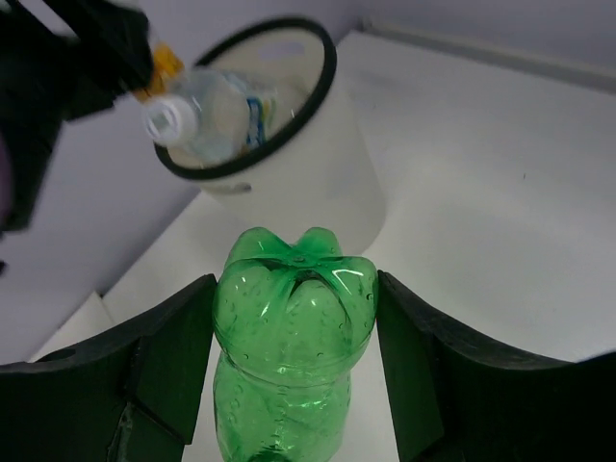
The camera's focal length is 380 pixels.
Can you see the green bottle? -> Yes.
